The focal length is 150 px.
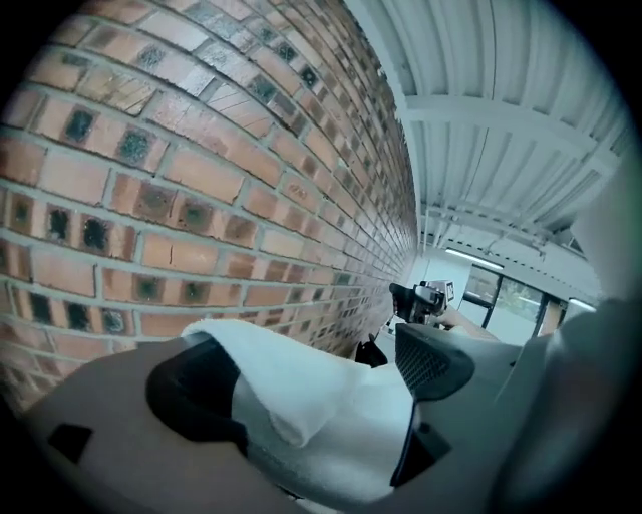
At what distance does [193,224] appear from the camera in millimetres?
182

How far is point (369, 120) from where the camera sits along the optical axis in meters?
0.414

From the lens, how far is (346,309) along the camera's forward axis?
72.6 centimetres

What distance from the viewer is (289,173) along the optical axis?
10.91 inches

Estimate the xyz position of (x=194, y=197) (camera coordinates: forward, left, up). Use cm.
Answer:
(17.1, 17.7, 8.1)

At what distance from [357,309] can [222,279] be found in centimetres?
79.5

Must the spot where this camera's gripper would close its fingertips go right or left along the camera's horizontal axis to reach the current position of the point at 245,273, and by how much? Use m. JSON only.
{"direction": "left", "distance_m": 0.149}

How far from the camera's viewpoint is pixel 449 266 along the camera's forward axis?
2.886 meters

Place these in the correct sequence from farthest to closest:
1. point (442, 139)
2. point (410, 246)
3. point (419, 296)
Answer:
point (410, 246)
point (442, 139)
point (419, 296)

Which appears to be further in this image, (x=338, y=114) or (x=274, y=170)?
(x=338, y=114)

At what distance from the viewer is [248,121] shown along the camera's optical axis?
0.605 feet

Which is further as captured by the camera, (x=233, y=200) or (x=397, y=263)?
(x=397, y=263)

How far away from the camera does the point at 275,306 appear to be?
1.165ft

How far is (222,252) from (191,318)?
0.133 metres

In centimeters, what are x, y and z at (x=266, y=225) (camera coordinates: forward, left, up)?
(27.7, 10.1, 5.6)

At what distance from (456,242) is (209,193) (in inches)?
168.23

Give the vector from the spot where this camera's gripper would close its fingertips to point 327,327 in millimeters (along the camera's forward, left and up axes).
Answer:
(509, -28, -264)

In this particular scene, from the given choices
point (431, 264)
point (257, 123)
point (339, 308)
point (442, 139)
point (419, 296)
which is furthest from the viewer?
point (431, 264)

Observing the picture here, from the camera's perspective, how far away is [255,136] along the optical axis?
203 mm

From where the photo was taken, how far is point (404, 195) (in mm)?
986

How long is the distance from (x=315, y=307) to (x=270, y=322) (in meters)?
0.178

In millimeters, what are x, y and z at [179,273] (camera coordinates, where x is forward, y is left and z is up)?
(181, 213, -29)

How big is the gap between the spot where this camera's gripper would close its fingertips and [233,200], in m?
0.229

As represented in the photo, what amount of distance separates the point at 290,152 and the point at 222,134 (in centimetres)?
13.2

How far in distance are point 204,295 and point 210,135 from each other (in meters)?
0.254

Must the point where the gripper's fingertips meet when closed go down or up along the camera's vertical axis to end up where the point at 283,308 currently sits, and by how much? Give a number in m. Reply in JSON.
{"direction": "down", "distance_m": 0.088}

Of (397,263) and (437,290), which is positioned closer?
(437,290)
